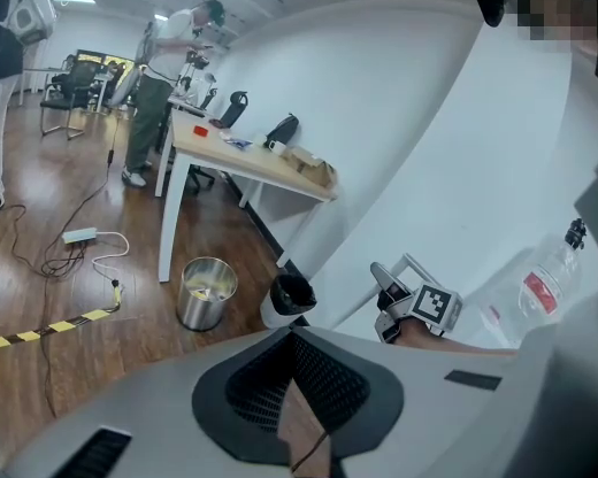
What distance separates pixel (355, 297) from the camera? Approximately 0.849 meters
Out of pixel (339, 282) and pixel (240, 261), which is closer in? Pixel (339, 282)
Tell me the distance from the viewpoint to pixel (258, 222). Approximately 1.783 meters
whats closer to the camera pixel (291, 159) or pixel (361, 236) Pixel (361, 236)
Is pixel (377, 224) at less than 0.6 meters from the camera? No
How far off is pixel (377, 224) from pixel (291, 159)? Approximately 0.725 meters
